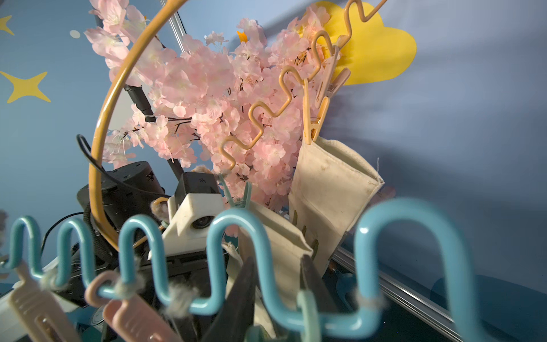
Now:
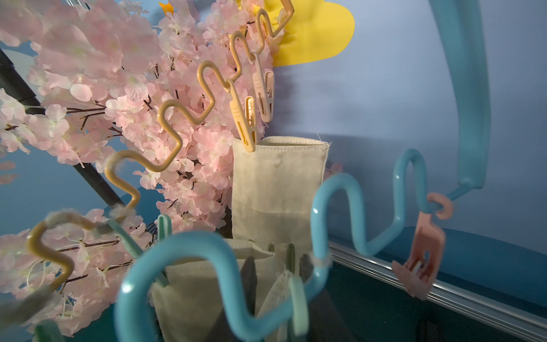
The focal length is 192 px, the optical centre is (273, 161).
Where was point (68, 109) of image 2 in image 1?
[169, 118]
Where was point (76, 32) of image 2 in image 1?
[182, 74]
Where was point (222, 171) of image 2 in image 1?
[271, 179]
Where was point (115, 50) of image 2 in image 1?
[204, 82]
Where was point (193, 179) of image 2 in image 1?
[248, 182]
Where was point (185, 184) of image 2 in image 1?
[241, 185]
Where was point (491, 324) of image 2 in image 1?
out of view
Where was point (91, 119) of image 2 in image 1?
[181, 126]
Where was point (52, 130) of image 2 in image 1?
[158, 134]
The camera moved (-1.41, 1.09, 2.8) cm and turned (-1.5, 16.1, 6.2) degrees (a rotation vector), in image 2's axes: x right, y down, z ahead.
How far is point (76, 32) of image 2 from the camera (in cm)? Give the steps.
Match in image 1: (182, 74)
Lens distortion: small, but non-square pixels can throw off triangulation
Estimated depth: about 15.3 cm
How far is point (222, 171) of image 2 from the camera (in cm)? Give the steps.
Match in image 1: (271, 179)
Lens distortion: small
With the camera's turn undone = (271, 179) rotated by (1.5, -16.1, -6.2) degrees = (217, 178)
Disparity in y = 178 - 171 = 7 px, too small to triangulate
Estimated depth: about 31.8 cm
